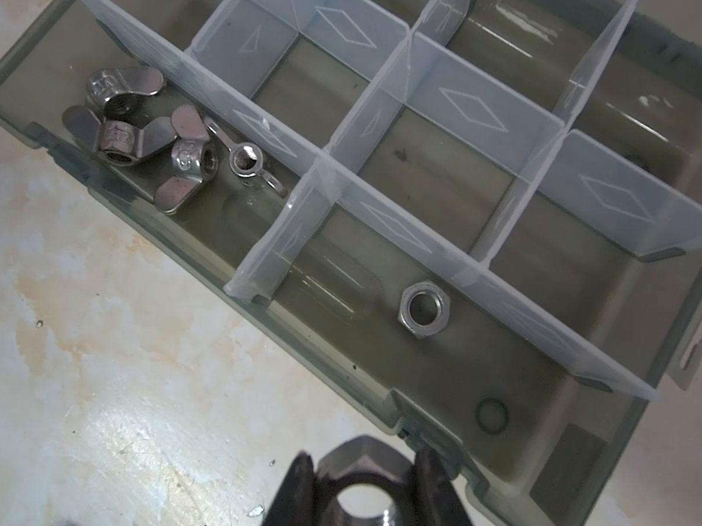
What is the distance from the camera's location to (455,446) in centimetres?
14.9

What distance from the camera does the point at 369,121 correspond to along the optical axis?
17.3cm

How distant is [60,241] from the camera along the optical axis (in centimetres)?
21.6

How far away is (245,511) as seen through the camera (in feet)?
0.62

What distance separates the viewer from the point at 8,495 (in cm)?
19.9

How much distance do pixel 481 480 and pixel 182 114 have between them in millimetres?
210

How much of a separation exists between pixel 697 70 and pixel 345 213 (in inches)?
6.68

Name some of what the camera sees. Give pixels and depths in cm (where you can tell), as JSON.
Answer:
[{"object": "matching hex nut", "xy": [425, 310], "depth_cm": 19.2}, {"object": "silver hex nut", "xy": [363, 515]}]

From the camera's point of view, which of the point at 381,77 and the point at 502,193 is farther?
the point at 502,193

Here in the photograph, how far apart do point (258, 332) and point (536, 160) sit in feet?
0.49

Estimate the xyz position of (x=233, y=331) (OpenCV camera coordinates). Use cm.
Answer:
(-6.0, 3.2, 20.2)

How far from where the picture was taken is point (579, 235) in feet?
0.64

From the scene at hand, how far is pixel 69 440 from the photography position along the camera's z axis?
0.657 feet

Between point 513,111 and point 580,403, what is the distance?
0.406 ft

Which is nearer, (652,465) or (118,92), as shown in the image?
(652,465)

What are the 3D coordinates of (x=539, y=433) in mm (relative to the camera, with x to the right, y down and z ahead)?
(89, 75, 182)

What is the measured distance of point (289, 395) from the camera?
0.20m

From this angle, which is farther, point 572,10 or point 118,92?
point 118,92
